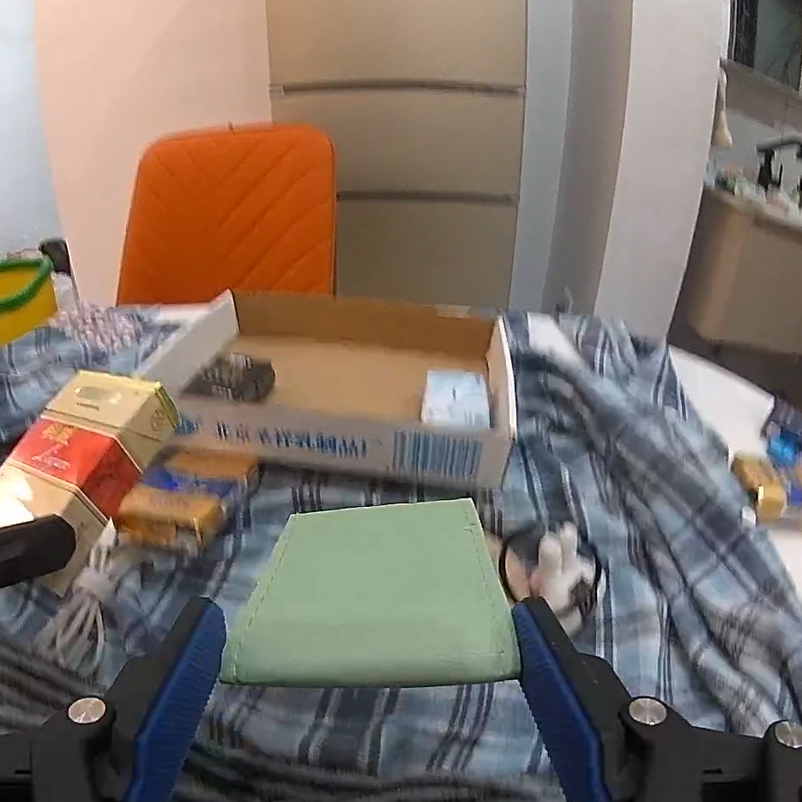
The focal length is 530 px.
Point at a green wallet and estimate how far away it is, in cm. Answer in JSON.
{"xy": [388, 594], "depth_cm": 12.8}
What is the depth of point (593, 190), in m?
1.147
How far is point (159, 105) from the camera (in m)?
1.260
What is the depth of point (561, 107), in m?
1.240
